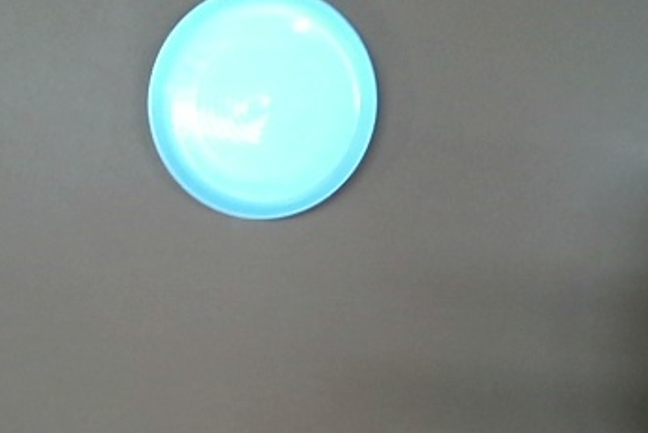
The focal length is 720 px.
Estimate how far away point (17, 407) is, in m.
0.649
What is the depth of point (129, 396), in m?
0.640
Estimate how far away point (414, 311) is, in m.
0.610
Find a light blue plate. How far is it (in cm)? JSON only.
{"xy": [260, 86], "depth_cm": 59.0}
